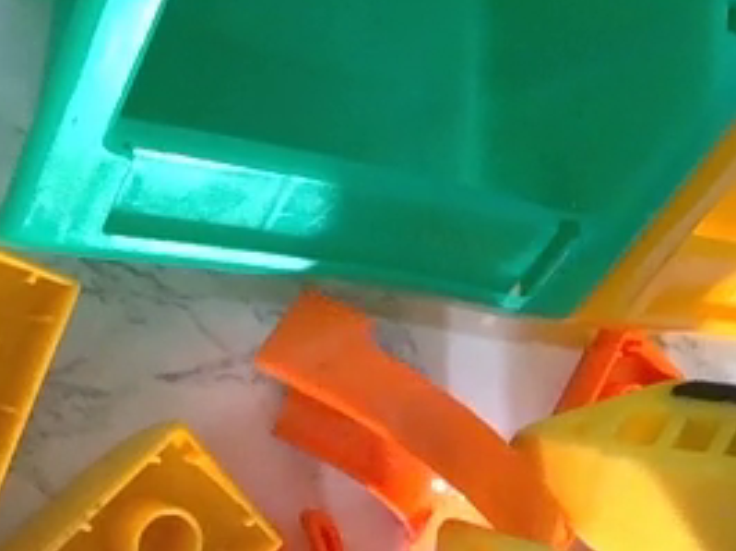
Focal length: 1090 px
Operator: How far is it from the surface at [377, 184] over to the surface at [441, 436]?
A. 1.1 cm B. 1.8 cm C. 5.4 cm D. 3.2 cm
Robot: C.
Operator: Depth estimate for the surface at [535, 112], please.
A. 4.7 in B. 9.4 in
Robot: B.
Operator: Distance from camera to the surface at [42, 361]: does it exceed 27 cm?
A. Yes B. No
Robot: B.
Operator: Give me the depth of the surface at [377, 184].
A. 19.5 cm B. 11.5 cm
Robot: A.
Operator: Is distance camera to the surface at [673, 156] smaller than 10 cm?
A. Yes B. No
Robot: B.
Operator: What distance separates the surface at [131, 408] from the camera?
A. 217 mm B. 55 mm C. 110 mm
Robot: A.
